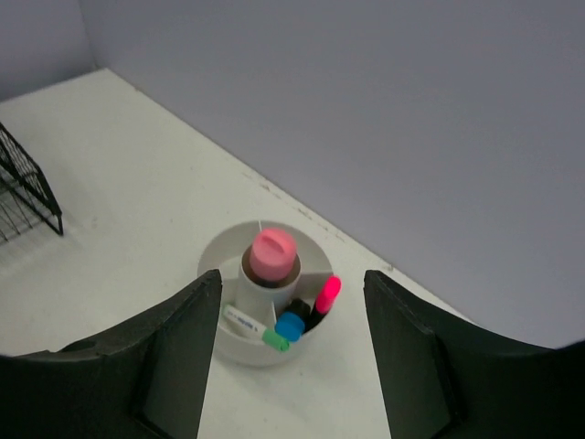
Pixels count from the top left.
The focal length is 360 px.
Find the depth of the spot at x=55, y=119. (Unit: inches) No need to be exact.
23 inches
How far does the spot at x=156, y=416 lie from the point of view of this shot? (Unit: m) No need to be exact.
0.08 metres
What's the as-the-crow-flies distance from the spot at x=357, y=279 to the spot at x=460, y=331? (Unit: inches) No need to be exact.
17 inches
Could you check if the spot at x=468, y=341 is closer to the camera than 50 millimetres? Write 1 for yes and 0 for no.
0
